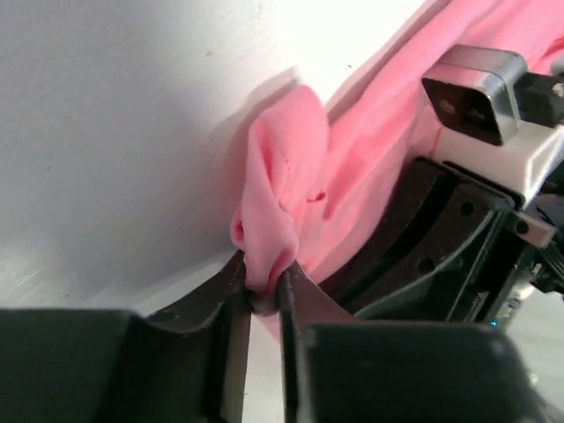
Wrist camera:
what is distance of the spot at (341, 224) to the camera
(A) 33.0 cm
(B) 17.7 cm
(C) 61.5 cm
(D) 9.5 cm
B
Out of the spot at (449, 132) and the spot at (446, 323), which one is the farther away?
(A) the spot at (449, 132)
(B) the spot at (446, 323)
A
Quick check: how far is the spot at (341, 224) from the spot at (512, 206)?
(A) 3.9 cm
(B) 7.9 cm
B
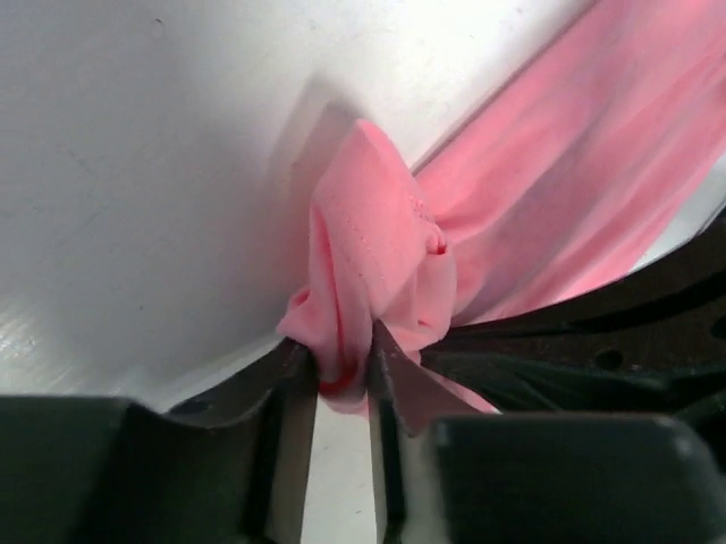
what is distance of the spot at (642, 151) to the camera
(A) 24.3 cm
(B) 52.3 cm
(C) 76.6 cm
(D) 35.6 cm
A
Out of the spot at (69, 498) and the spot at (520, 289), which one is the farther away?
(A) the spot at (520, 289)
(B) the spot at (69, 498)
A
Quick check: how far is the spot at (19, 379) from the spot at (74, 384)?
1.2 cm
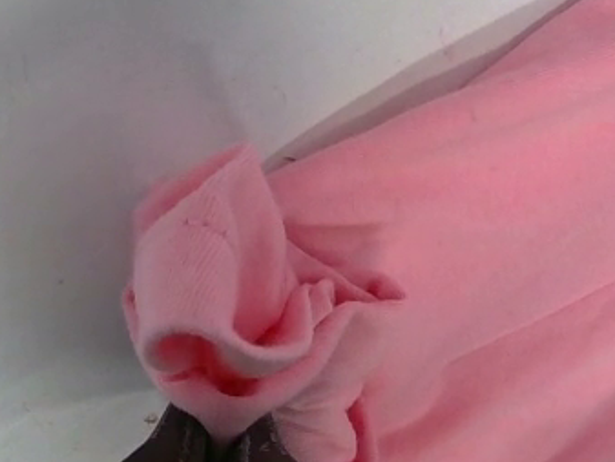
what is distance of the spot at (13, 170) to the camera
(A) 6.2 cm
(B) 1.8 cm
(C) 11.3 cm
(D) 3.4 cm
C
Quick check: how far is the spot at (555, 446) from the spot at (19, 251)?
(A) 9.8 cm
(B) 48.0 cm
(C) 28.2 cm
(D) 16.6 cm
D
